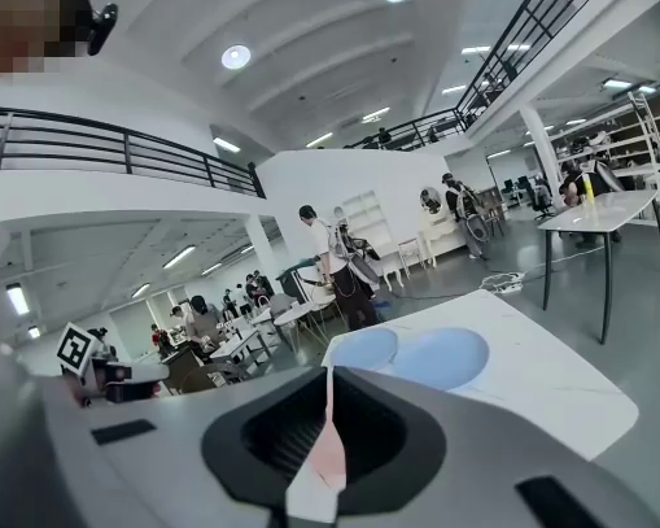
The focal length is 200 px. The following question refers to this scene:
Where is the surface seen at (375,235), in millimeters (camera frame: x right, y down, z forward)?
(958, -610, 4077)

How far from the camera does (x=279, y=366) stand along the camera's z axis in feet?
7.941

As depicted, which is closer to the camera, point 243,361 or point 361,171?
point 243,361

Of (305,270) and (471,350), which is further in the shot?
(305,270)

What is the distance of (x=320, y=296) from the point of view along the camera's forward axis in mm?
3180

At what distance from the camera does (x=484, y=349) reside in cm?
38.2

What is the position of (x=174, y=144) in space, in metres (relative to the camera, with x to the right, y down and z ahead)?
(-2.621, -2.045, 2.550)

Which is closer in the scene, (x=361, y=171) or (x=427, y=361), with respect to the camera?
(x=427, y=361)

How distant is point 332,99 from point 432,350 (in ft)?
25.329

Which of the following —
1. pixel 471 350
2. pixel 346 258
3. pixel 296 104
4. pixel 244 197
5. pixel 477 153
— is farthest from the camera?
pixel 296 104

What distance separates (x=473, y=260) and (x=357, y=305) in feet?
7.665

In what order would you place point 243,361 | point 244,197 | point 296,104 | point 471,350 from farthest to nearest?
point 296,104 > point 244,197 > point 243,361 > point 471,350

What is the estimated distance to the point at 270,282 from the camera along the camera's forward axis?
388.7cm

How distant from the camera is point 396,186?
387.9cm

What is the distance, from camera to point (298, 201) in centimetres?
439.5

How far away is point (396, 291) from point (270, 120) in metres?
6.613

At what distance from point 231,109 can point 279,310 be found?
219.04 inches

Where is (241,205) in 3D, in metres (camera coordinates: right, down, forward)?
(-1.727, -1.156, 3.621)

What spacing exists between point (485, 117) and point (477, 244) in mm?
3037

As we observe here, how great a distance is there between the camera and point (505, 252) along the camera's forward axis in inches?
101.80

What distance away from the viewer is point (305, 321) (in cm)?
330.5

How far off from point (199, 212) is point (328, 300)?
235.5 centimetres

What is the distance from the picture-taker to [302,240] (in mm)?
4509
